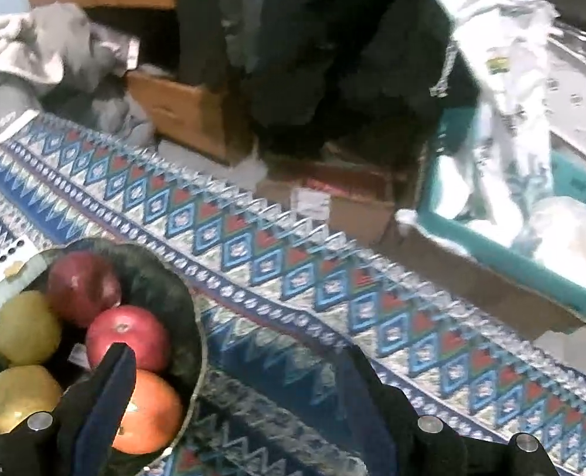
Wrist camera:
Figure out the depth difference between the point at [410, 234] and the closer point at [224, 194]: roughly 9.1cm
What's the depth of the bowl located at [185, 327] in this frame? roughly 26.3cm
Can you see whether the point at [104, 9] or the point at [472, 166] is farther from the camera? the point at [104, 9]
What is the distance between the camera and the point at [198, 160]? roughly 93.2cm
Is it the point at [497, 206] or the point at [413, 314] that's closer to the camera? the point at [413, 314]
